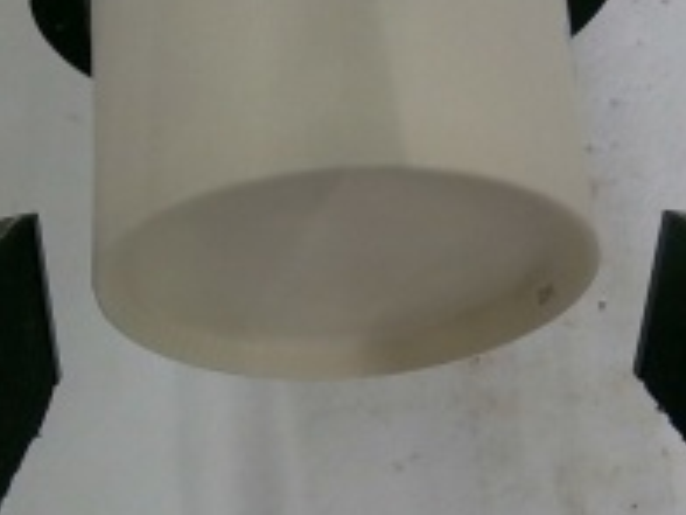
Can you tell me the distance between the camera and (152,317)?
9.0 centimetres

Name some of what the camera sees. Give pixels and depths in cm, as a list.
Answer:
- paper cup (341,141): 6.9 cm

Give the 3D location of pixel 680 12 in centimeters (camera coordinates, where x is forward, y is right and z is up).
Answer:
(23.5, 9.8, 7.2)

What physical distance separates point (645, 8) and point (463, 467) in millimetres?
144

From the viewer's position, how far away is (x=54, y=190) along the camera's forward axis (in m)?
0.199

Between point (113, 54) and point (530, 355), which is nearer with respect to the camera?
point (113, 54)

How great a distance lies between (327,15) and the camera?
0.238ft

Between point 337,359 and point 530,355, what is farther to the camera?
point 530,355

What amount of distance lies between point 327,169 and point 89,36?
0.213ft

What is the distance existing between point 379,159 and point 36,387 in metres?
0.055

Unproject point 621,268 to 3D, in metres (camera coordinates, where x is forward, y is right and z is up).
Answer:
(0.216, 0.076, -0.003)

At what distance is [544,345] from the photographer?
208 millimetres

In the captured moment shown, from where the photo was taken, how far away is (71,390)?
0.621 feet

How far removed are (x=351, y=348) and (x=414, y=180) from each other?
0.035m

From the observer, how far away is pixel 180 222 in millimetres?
75

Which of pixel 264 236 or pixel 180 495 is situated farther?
pixel 180 495

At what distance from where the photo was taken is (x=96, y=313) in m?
0.194

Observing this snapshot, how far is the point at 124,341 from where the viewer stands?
0.634 feet
